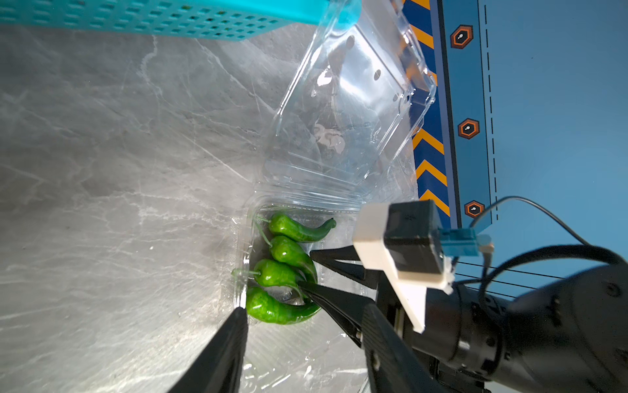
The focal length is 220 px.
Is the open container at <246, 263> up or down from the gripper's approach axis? down
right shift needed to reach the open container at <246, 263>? no
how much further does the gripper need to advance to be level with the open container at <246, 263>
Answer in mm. ~94 millimetres
